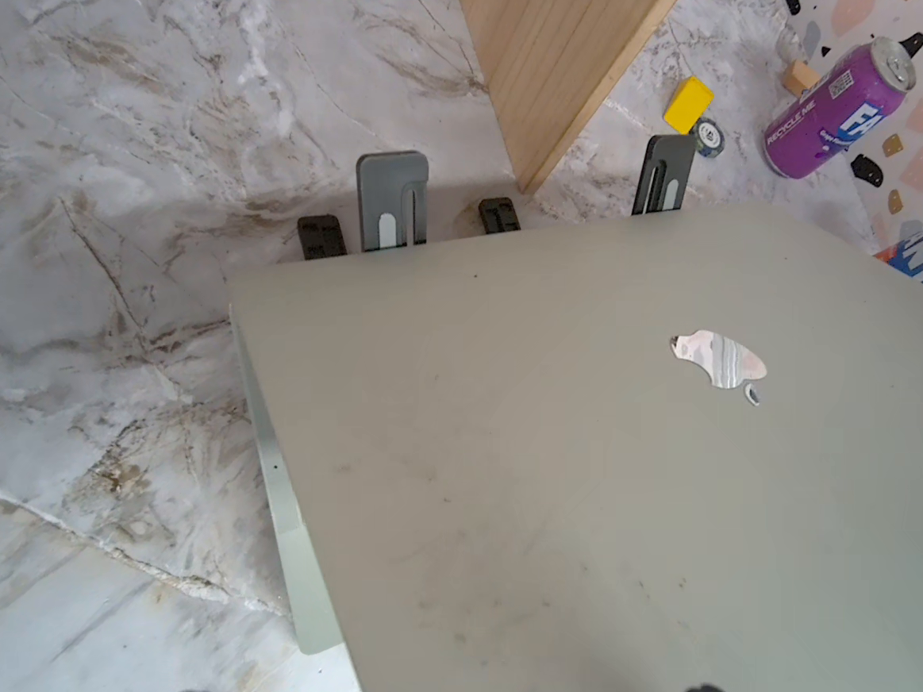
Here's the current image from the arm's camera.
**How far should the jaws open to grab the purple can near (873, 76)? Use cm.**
About 6.1 cm across.

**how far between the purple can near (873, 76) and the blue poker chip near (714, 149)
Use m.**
About 0.128 m, straight-line.

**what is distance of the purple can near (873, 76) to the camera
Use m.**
0.463 m or so.

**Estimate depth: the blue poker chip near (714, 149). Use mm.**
The blue poker chip near (714, 149) sits about 537 mm away.

